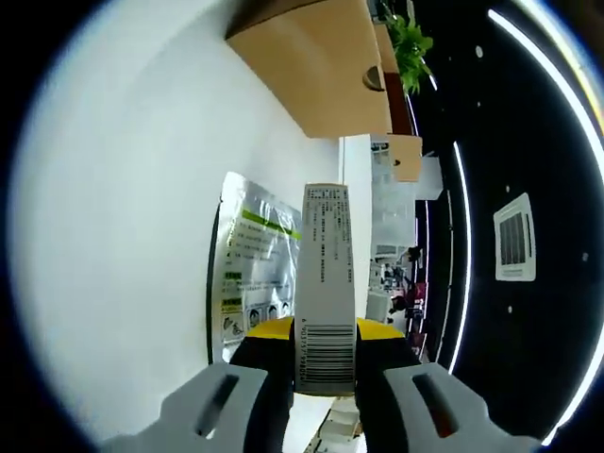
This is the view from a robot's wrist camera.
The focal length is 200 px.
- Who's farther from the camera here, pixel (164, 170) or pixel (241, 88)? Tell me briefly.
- Of pixel (164, 170) and pixel (241, 88), the camera is farther from pixel (241, 88).
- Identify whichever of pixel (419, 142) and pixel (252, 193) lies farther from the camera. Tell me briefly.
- Of pixel (419, 142) and pixel (252, 193), the one sitting further away is pixel (419, 142).
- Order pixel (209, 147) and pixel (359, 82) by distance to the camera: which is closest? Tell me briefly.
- Looking at pixel (209, 147) and pixel (359, 82), the camera sits closer to pixel (209, 147).
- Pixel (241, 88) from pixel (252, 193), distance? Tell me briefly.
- The 3D distance between pixel (241, 88) and pixel (252, 193) comes to 8.0cm.
